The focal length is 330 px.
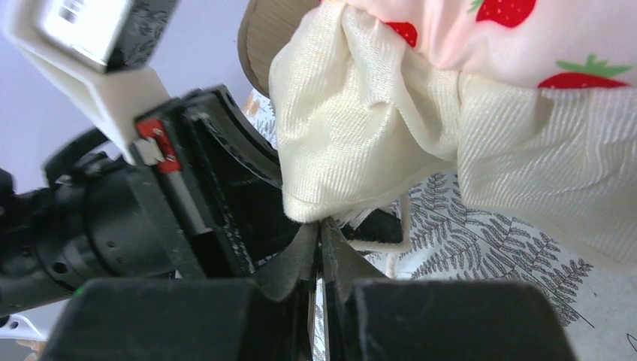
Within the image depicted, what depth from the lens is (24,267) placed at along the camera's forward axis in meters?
0.138

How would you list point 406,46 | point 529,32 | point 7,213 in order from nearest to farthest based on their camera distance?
point 529,32 → point 406,46 → point 7,213

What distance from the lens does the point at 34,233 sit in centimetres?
13.7

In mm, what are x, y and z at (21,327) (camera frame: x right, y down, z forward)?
(-255, 121, 273)

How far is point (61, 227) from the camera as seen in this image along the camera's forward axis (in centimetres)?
13.8

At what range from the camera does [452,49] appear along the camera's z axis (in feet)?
0.285

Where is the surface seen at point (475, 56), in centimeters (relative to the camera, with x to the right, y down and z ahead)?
(3.8, -3.2, 8.0)

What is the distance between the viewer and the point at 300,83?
0.104 m

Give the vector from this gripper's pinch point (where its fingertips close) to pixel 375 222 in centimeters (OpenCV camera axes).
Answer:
(2.9, 0.2, 2.0)

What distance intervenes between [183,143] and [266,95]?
0.074 meters

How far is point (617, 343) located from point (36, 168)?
67.2 centimetres

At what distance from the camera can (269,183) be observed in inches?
5.67

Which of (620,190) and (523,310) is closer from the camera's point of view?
(523,310)

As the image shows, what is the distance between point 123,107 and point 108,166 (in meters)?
0.046

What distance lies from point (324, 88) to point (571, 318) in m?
0.160

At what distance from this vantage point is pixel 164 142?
0.115 m

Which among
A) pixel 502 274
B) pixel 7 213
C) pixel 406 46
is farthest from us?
pixel 502 274

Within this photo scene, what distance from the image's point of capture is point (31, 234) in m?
0.137

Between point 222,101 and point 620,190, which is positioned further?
point 222,101

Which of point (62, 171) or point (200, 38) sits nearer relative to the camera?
point (62, 171)

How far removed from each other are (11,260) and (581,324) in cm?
25.6

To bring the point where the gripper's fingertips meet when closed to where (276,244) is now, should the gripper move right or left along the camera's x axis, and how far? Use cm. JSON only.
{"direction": "left", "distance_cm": 2.1}

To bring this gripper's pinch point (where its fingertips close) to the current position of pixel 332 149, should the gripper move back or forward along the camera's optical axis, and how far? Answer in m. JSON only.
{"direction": "back", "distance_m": 0.039}

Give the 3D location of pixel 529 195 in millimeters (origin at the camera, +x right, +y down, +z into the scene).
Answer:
(61, 3, 94)

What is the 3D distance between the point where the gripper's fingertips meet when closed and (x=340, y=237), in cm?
3.7

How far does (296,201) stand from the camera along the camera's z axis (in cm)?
12.6
